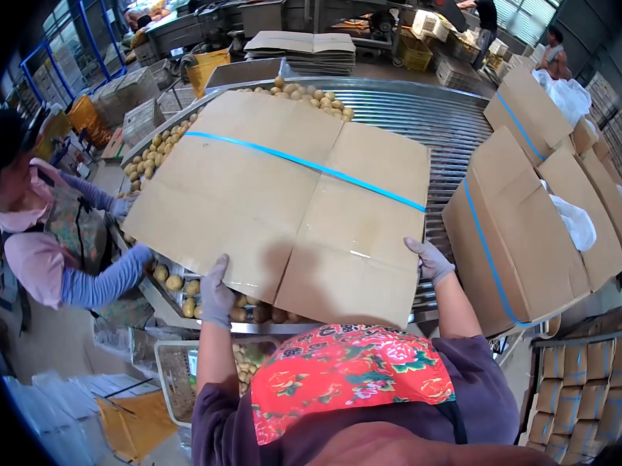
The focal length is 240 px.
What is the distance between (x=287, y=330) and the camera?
0.53 meters

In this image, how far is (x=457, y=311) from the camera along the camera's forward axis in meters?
0.38

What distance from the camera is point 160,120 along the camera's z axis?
139.7cm

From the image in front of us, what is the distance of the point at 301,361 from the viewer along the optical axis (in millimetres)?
285

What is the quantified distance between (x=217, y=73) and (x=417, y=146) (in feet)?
3.58

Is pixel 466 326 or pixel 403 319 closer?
pixel 466 326

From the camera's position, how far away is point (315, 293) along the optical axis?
1.458 ft

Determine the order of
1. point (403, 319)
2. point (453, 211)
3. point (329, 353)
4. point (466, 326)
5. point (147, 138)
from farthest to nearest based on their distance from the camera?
point (147, 138) > point (453, 211) > point (403, 319) > point (466, 326) > point (329, 353)

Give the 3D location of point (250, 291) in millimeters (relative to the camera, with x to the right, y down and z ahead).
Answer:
(-116, 109, 432)

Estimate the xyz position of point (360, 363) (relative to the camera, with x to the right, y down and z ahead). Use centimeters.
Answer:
(5.0, 14.2, 22.8)

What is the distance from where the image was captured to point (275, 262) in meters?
0.46

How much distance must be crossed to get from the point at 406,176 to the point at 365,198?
13.7cm

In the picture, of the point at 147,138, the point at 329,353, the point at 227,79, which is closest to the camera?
the point at 329,353

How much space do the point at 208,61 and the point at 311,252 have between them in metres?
1.79

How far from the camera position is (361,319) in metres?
0.43

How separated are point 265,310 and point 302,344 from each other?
253mm

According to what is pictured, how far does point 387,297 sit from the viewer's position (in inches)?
17.57

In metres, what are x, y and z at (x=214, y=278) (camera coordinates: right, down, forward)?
(-0.175, 0.082, 0.402)

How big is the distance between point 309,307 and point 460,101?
115.1 centimetres

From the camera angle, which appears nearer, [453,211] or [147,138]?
[453,211]

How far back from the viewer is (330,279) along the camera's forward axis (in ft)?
1.49

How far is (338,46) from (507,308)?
59.38 inches
